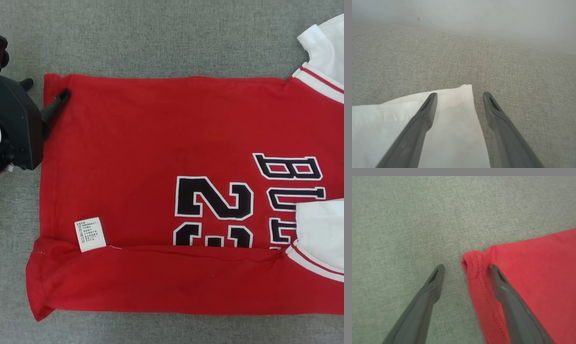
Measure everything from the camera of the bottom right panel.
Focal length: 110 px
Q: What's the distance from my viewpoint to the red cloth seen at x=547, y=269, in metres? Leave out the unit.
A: 0.112
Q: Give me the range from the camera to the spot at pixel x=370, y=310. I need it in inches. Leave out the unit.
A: 3.4
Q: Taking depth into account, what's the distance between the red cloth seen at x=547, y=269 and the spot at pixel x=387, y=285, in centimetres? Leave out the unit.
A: 15.1
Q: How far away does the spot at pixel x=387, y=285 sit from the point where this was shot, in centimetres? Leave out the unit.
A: 9.3
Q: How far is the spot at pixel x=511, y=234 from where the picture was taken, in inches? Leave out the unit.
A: 4.8
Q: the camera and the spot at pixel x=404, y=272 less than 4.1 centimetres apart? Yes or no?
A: no
